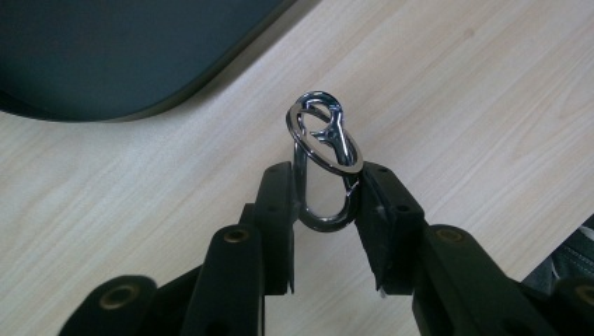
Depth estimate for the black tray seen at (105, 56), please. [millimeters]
151 mm.
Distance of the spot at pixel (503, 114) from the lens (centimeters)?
18.7 cm.
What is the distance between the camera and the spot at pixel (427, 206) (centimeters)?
18.8 cm.
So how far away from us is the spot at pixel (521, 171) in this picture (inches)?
7.7 in.
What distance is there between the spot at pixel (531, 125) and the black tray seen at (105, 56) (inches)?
9.8 in.
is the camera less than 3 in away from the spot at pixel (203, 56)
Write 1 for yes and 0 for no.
0
